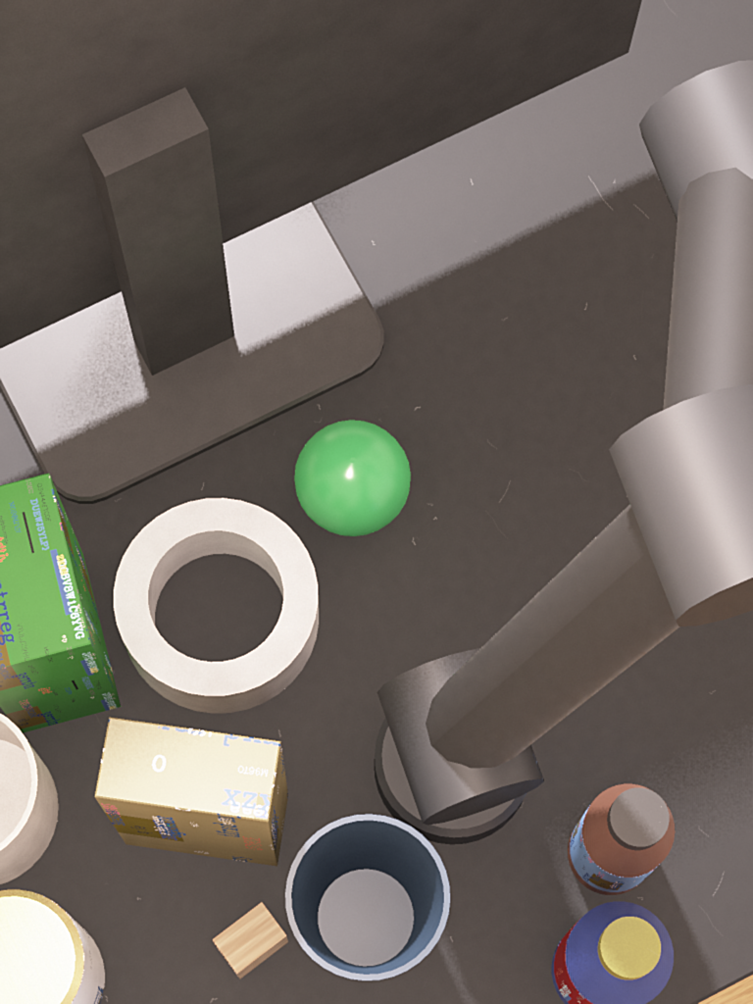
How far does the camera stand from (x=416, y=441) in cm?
129.0

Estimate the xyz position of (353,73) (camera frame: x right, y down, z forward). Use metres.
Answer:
(-0.012, -0.222, 1.124)

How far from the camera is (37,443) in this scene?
127.6 cm

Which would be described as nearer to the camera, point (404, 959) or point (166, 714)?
point (404, 959)

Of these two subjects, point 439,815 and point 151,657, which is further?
point 151,657

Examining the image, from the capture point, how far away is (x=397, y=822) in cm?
112.3

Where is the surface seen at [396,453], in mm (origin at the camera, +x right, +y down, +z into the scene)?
(11, -28, 1231)

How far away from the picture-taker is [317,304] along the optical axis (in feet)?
4.280

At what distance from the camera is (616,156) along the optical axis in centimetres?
134.7

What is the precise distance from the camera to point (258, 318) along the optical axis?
130.1 centimetres

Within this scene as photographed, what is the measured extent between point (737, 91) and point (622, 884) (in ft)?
1.478

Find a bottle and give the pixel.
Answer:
(613, 957)

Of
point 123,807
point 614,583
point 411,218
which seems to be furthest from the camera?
point 411,218

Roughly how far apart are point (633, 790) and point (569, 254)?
14.76 inches

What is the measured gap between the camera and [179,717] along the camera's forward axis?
123.9 centimetres

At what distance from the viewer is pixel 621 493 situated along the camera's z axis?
128.3 centimetres

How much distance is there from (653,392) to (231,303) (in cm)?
25.9

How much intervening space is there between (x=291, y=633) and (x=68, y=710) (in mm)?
133
